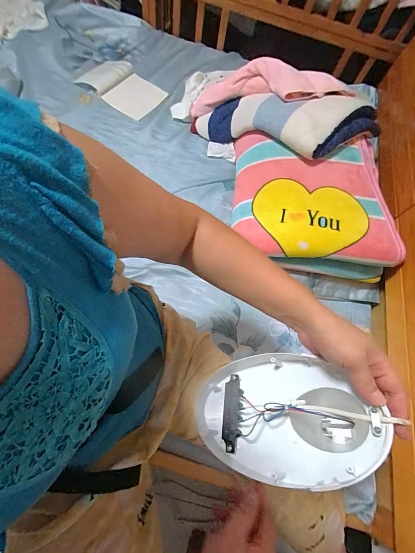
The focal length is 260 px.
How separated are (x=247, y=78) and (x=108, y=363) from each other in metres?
0.915

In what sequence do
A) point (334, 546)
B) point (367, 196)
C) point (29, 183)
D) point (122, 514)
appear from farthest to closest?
1. point (367, 196)
2. point (334, 546)
3. point (122, 514)
4. point (29, 183)

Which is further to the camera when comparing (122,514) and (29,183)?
(122,514)

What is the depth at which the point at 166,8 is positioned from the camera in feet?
3.782

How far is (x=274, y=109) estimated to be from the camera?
2.375 ft

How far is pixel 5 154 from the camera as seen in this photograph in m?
0.155

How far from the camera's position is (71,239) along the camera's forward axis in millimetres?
193

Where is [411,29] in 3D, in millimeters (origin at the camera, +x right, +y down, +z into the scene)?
(742, -902, 954)

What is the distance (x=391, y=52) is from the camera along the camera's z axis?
106.2 cm

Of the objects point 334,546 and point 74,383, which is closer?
point 74,383

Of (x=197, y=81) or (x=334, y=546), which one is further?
(x=197, y=81)

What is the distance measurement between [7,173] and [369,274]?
0.731 meters

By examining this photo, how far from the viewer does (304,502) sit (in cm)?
41.3

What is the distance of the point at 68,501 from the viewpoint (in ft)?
1.209

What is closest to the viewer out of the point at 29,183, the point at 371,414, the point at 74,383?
the point at 29,183

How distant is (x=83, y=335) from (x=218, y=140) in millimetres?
843

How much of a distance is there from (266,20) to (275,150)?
776 mm

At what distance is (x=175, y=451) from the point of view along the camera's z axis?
0.549m

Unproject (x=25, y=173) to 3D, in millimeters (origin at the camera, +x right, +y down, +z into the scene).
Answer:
(-113, -64, 163)

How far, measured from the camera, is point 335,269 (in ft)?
2.137

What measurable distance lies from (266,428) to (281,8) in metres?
1.406

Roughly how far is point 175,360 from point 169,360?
1.0 centimetres

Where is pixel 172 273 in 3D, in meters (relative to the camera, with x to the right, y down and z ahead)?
(-0.093, -0.009, 0.693)
